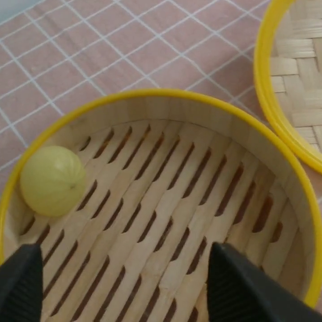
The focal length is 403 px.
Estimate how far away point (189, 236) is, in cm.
30.7
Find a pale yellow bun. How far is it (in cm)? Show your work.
Position in the image: (52, 180)
Endpoints: (28, 206), (77, 157)
Apparent span = √((77 - 28)² + (206 - 157)²) = 69 px
Physical span ≈ 5.4 cm
Depth = focal length · physical span / apparent span = 403 · 5.4 / 69 = 31.5 cm
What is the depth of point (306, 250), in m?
0.273
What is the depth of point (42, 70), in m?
0.443
